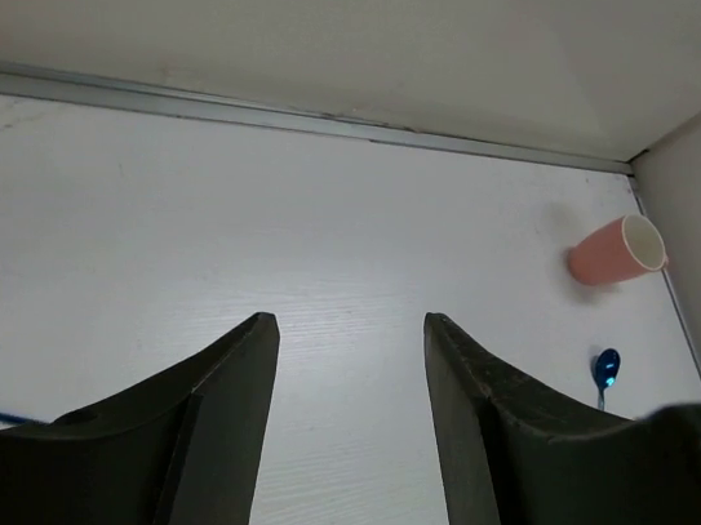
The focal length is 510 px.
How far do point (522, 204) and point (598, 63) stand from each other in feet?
0.670

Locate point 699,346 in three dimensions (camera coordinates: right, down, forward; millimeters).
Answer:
(582, 140, 813)

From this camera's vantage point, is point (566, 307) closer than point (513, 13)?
No

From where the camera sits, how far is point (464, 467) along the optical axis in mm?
89

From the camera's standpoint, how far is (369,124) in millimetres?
656

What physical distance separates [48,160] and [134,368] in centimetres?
20.7

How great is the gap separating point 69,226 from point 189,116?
173 mm

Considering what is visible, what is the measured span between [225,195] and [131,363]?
0.626 feet

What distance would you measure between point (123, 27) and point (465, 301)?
0.456 meters

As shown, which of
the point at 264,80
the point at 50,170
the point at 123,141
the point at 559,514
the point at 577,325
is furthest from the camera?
the point at 577,325

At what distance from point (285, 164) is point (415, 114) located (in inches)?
7.93

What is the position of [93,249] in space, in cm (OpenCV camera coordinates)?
(-22.8, -1.2, 45.4)

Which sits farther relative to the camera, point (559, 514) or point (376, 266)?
point (376, 266)

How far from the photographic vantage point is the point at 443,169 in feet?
2.232

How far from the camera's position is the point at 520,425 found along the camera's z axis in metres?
0.064

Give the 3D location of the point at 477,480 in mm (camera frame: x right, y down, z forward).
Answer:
(20, 34, 78)

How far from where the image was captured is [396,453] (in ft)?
1.652

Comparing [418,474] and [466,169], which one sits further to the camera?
[466,169]

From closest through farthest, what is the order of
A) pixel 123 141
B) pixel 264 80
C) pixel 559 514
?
1. pixel 559 514
2. pixel 123 141
3. pixel 264 80

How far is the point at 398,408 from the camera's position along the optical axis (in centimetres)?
52.1

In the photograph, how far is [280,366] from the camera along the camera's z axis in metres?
0.486

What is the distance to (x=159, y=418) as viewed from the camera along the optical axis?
72mm

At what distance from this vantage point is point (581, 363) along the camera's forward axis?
0.656 m
